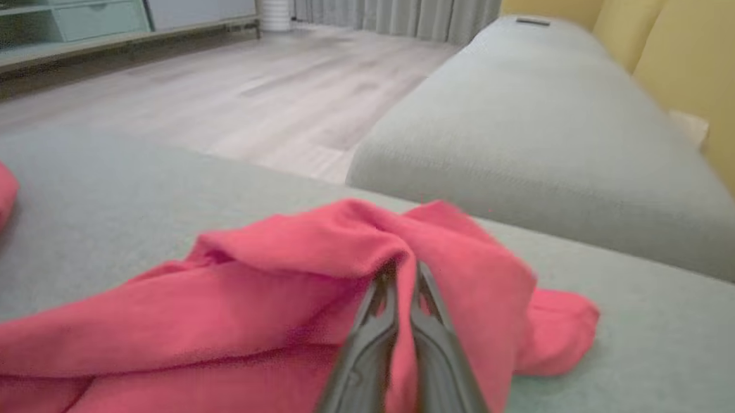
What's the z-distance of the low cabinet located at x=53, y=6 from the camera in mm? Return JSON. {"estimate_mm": 1650}
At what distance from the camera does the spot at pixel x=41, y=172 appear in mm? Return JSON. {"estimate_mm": 334}
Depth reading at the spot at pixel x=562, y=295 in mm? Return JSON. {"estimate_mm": 178}
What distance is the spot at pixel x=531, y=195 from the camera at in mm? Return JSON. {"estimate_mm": 440}
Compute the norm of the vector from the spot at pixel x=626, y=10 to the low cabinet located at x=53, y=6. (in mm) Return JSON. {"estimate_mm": 2459}
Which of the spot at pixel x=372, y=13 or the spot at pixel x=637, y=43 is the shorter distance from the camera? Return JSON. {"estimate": "spot at pixel x=637, y=43"}
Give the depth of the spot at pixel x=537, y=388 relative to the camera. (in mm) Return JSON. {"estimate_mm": 151}
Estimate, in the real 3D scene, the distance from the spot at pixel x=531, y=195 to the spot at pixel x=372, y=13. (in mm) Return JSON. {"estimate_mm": 3560}
